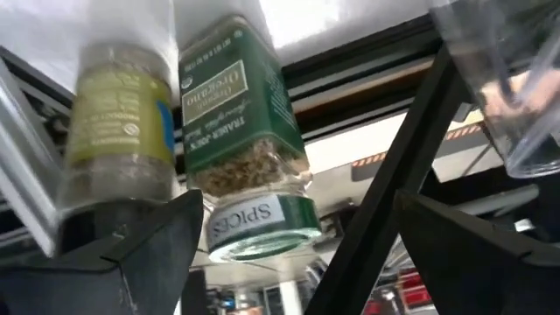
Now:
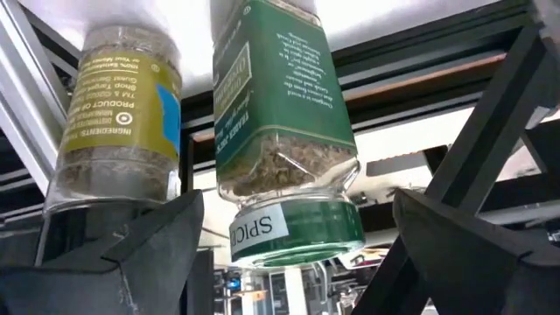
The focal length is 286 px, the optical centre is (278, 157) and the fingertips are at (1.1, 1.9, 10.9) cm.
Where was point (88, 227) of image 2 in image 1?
[96, 228]
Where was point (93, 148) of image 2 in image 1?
[105, 155]
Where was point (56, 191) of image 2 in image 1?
[67, 197]
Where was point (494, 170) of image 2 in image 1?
[425, 166]
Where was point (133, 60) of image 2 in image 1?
[134, 78]
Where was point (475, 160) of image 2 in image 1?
[409, 159]
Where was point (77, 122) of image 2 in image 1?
[86, 133]
